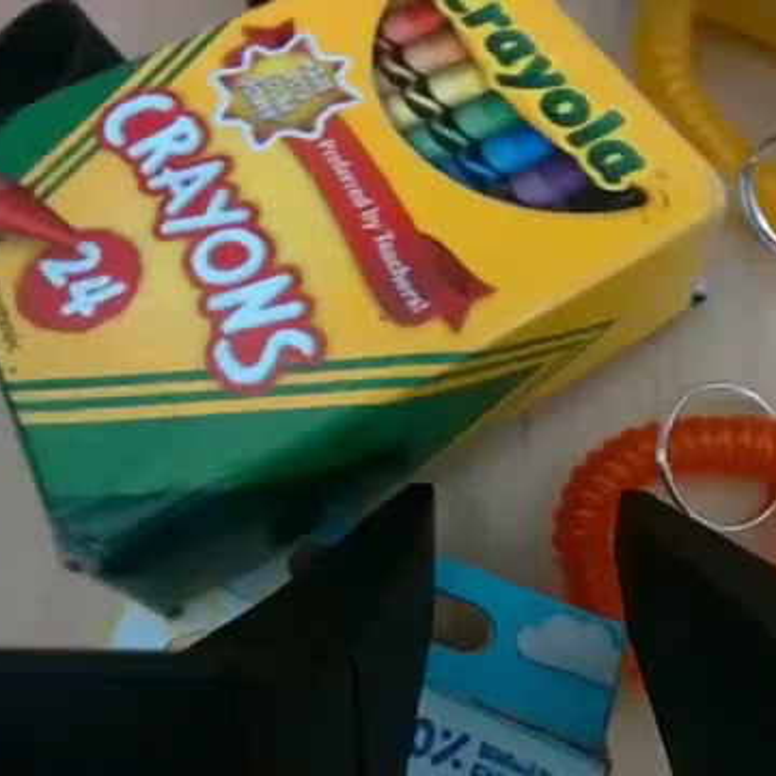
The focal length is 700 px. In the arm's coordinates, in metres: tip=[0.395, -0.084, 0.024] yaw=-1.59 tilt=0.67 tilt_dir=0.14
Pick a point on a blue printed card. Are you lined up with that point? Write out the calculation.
Blue printed card: pixel (479, 690)
Going straight down, the gripper lands at: (520, 519)
Gap right in the picture ≈ -0.007 m
Gap up in the picture ≈ -0.025 m
Picture right, in the arm's axes = (cos(yaw), sin(yaw)) = (cos(-1.59), sin(-1.59)) = (-0.019, -1.000)
Picture up, in the arm's axes = (-sin(yaw), cos(yaw)) = (1.000, -0.019)
Move = gap right × picture right + gap up × picture up = -0.007 × (-0.019, -1.000) + (-0.025) × (1.000, -0.019) = (-0.025, 0.007) m
New position = tip + move = (0.395, -0.084) + (-0.025, 0.007) = (0.370, -0.077) m
Length of the move = √((-0.025)² + 0.007²) = 0.026 m
Lined up (within 0.02 m)? 0.026 ≥ 0.02, so no
